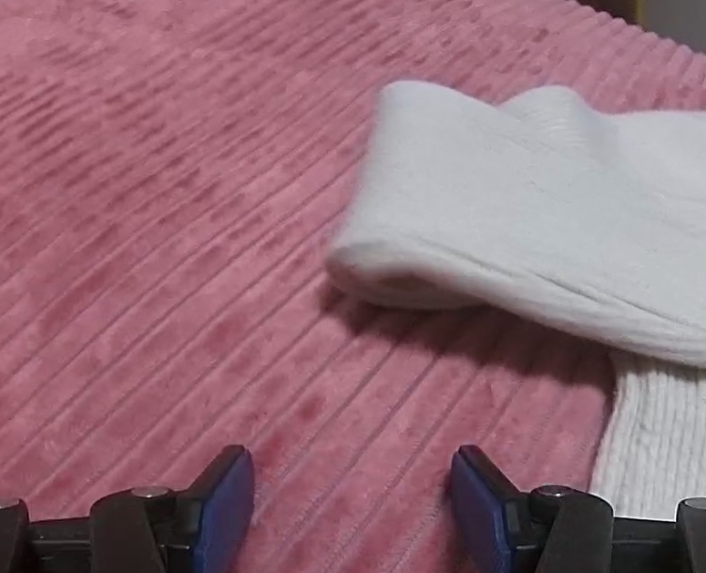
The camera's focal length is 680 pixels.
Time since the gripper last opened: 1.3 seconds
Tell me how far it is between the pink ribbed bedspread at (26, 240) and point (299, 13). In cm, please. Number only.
22.1
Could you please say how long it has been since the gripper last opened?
1.3 seconds
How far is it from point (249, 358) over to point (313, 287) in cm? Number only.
3.5
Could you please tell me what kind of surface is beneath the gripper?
Pink, plush ribbed fabric
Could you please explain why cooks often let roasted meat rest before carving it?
Resting helps the meat keep more of its juices when it is cut.
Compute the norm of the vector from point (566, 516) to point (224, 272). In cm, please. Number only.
14.7
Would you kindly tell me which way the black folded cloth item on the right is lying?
The folded cloth item on the right is actually white, not black.
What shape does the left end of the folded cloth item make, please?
A rounded, looped fold
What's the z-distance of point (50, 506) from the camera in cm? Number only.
15.2
